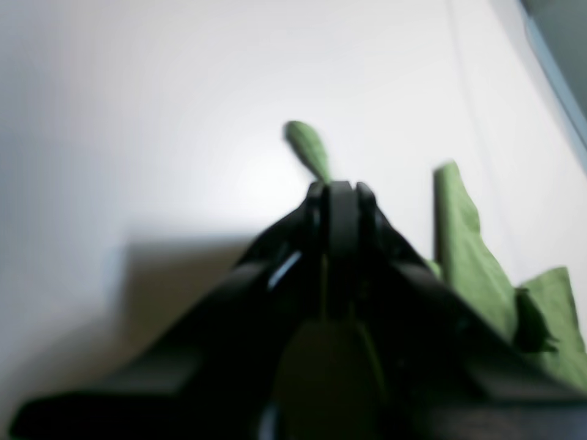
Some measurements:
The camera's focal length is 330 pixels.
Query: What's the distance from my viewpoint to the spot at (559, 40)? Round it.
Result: 53 centimetres.
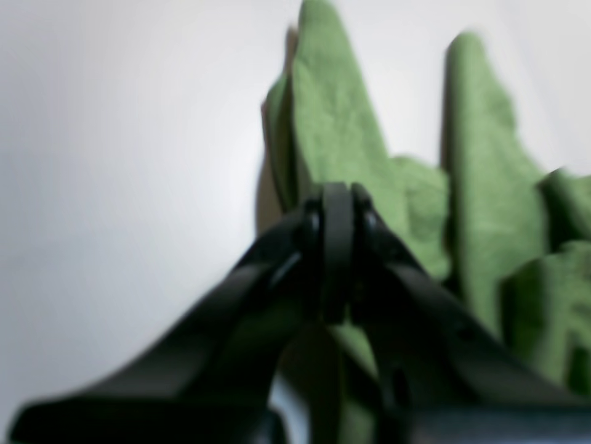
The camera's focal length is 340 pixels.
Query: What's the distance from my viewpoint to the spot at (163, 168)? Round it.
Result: 16 centimetres.
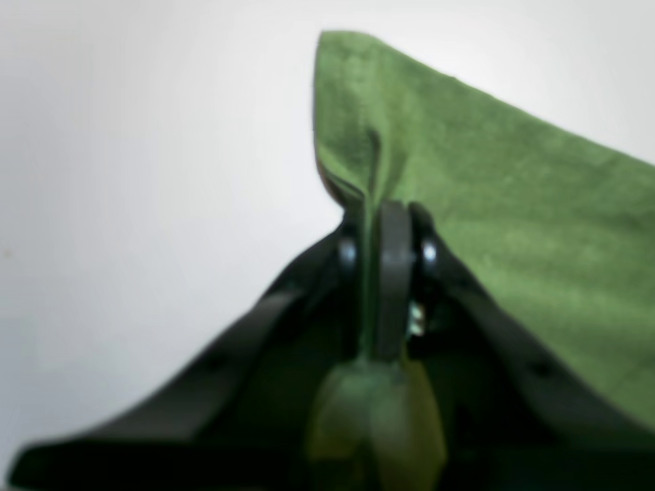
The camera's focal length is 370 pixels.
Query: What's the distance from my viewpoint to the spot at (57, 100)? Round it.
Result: 15 centimetres.
